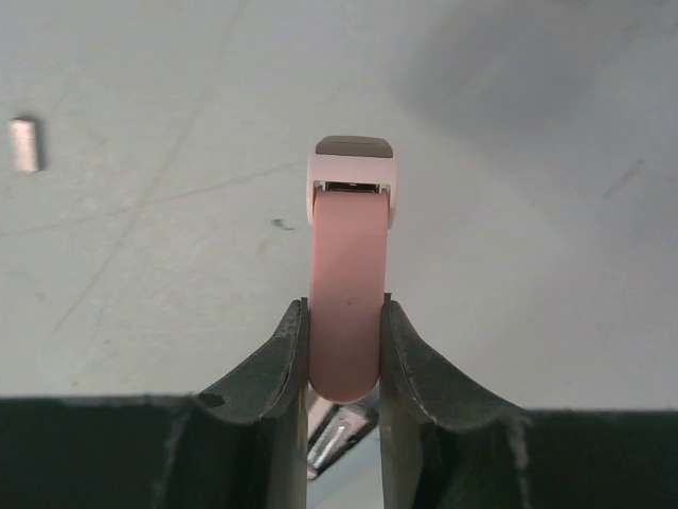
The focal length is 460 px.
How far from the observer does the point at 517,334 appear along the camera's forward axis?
0.867ft

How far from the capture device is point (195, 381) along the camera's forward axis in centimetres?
29.6

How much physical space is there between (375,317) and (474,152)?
5.26 inches

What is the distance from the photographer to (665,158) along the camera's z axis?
0.728ft

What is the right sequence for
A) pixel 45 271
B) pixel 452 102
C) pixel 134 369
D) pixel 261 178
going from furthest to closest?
pixel 134 369 > pixel 45 271 > pixel 261 178 > pixel 452 102

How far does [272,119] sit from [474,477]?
219 mm

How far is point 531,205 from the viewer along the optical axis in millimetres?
236

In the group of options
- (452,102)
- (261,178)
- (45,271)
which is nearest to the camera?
(452,102)

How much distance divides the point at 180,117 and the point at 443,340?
0.191 m

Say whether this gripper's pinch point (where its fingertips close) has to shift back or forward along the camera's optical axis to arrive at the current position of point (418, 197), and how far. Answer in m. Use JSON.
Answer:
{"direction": "forward", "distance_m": 0.091}

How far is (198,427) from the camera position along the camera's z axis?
0.033 m

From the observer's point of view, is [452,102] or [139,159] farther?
[139,159]

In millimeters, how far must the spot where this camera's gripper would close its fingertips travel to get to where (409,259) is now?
111

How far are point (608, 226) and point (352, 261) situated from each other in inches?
6.89

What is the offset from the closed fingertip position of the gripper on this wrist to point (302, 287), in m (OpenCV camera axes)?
(-0.024, 0.002, 0.116)

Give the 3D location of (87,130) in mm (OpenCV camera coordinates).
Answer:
(-132, -65, 243)

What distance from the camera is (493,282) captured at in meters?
0.254

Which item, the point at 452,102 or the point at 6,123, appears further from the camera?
the point at 6,123

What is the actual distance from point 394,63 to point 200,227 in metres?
0.135

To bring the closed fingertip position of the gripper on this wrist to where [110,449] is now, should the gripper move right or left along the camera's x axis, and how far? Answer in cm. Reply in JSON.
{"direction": "left", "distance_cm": 1.8}

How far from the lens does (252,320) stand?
10.88 inches

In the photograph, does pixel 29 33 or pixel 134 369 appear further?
pixel 134 369

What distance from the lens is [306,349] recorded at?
0.098 meters

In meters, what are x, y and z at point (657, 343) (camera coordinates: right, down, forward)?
(0.186, 0.052, 0.259)

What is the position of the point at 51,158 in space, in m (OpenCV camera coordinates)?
(-0.156, -0.052, 0.250)

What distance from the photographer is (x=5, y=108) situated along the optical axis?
0.795 feet

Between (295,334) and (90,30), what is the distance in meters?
0.207
